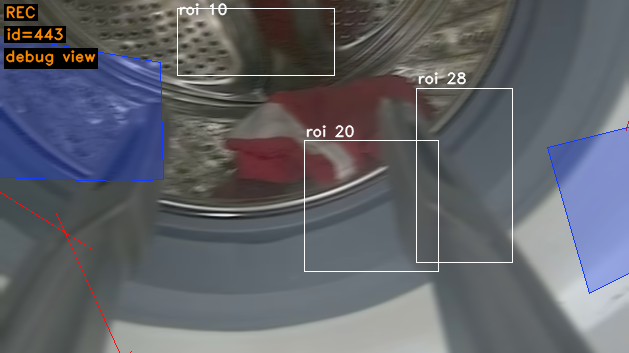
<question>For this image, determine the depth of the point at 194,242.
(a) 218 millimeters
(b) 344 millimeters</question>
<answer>b</answer>
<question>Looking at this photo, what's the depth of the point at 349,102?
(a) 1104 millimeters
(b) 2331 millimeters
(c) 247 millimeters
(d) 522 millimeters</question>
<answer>d</answer>
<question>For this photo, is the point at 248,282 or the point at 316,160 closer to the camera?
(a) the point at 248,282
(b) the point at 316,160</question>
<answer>a</answer>
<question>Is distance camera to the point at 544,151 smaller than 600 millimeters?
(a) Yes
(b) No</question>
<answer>a</answer>
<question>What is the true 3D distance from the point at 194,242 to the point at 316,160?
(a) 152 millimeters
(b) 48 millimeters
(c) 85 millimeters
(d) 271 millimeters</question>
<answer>a</answer>
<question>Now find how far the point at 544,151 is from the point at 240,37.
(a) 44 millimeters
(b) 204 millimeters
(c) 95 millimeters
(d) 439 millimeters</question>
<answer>d</answer>
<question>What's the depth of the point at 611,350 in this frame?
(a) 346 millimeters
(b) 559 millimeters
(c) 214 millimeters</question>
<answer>a</answer>
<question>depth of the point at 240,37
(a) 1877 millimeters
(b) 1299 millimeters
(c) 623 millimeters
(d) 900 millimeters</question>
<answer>c</answer>
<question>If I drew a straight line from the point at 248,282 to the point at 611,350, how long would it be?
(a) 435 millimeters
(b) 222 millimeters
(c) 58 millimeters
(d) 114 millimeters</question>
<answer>b</answer>
